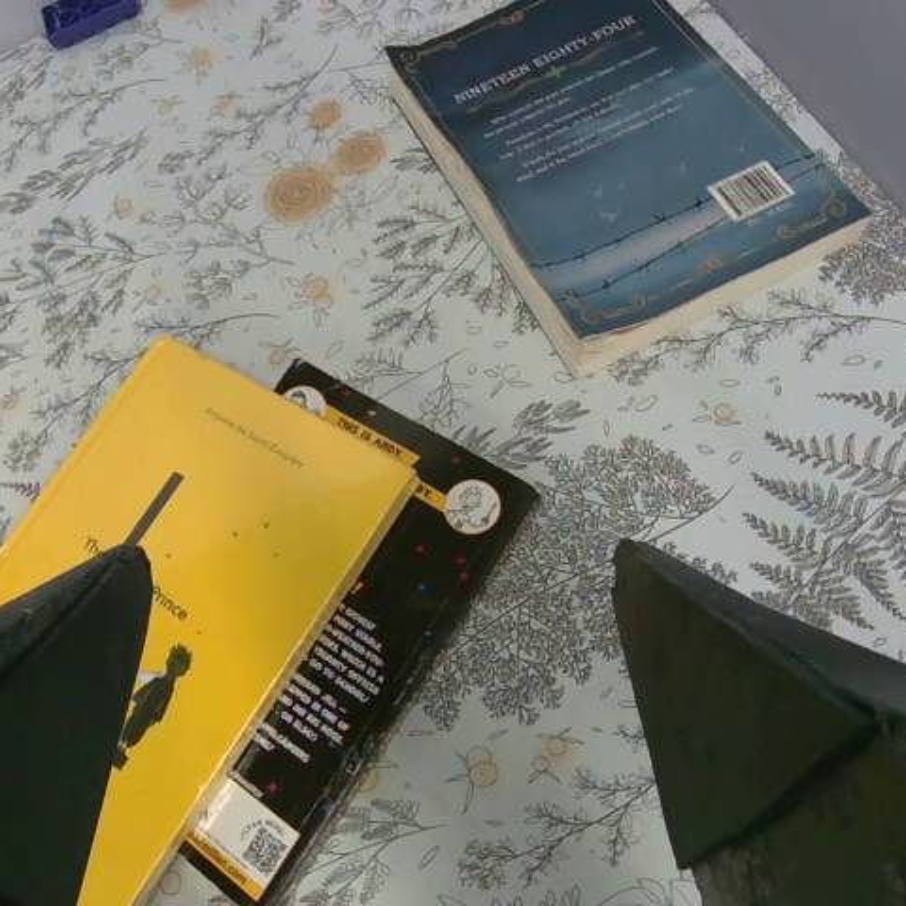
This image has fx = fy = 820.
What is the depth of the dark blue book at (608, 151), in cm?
40.5
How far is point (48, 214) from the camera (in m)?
0.485
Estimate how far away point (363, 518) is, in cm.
33.0
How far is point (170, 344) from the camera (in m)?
0.384
